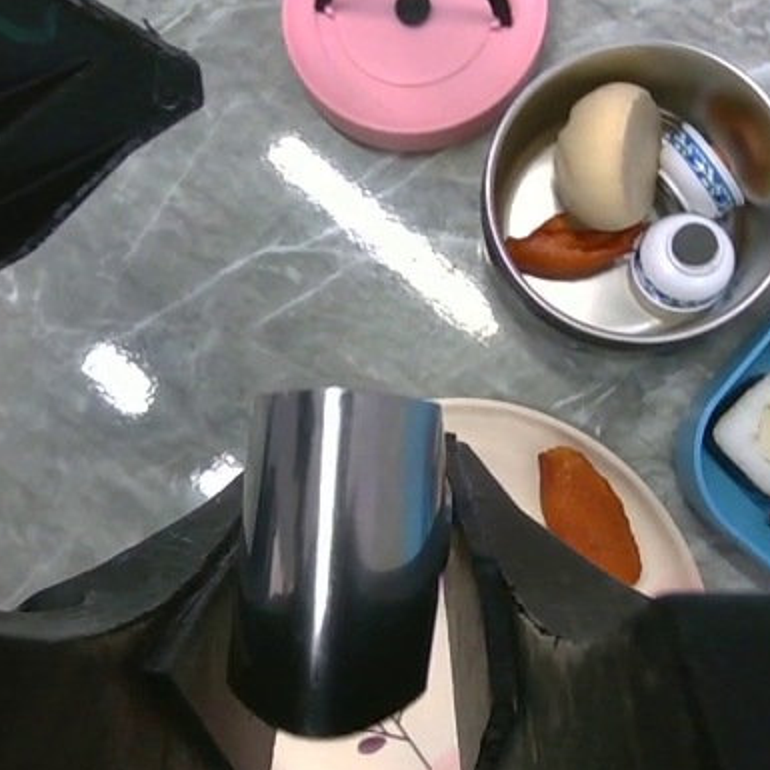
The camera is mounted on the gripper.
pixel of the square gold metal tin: Not visible
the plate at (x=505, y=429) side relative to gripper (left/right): Right
